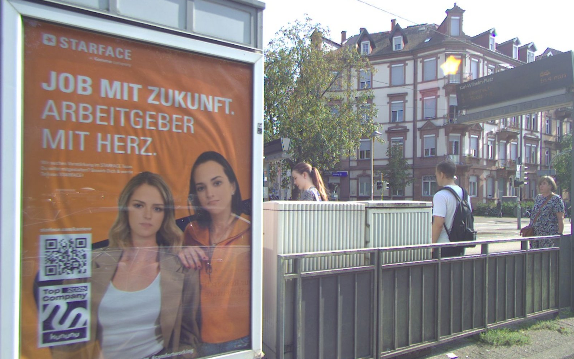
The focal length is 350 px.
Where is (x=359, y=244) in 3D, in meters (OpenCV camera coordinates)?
(0.58, 0.50, 2.81)

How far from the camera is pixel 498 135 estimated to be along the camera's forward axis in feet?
119

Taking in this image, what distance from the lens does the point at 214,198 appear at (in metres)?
2.13

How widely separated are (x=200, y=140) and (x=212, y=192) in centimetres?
30

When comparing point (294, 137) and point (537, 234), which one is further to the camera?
point (294, 137)

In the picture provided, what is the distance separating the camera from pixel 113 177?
74.5 inches

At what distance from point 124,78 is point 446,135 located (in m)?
35.9

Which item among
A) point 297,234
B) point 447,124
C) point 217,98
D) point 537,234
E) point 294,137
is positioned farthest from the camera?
point 447,124

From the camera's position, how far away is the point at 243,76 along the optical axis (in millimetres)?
2238

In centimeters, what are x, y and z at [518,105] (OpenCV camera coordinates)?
(327, -100, 494)

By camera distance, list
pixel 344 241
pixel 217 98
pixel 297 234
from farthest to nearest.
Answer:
1. pixel 344 241
2. pixel 297 234
3. pixel 217 98

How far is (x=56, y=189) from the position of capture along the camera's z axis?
1770 millimetres

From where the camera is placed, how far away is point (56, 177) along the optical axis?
178 centimetres

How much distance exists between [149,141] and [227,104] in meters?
0.51

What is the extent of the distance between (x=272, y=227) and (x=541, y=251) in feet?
15.1

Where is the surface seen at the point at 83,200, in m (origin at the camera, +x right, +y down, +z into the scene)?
(-1.02, 0.10, 1.82)

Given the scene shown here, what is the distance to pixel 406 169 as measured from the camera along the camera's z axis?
35.6 m

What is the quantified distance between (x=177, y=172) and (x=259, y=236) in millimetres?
779

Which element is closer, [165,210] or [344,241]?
[165,210]

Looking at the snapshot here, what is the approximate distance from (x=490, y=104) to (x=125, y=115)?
5.28 metres

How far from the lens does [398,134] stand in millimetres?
36054

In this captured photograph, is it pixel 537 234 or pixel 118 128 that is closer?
pixel 118 128

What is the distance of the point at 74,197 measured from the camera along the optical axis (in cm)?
181
